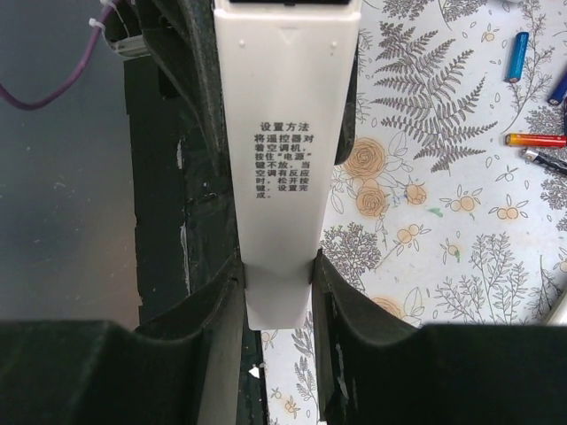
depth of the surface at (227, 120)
around 3.3 in
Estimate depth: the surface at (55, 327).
around 1.3 in
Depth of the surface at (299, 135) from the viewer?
around 3.5 in
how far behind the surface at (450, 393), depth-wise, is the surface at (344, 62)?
around 1.7 in
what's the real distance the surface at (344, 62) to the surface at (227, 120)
around 1.2 in
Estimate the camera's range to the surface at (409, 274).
around 12.0 in
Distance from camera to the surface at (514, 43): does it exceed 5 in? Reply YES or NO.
YES
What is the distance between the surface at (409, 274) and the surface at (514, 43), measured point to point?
around 9.0 in
